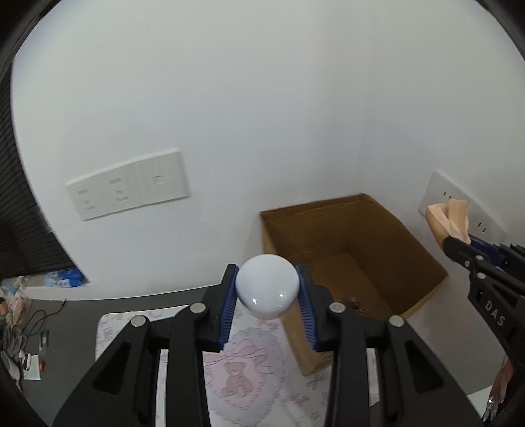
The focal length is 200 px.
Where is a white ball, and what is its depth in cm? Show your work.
Pixel: (266, 282)
Endpoints: (244, 305), (291, 263)
Apparent size = √((291 - 244)² + (305 - 263)²) = 63 px
Actual size ≈ 3.6 cm
Distance from the camera = focal length · actual size / apparent size = 200 · 3.6 / 63 = 11.4 cm
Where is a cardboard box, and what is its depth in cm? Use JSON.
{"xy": [358, 251], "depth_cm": 52.0}
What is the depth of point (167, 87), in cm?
22.2
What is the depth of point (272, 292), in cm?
10.5
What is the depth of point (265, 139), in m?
0.321
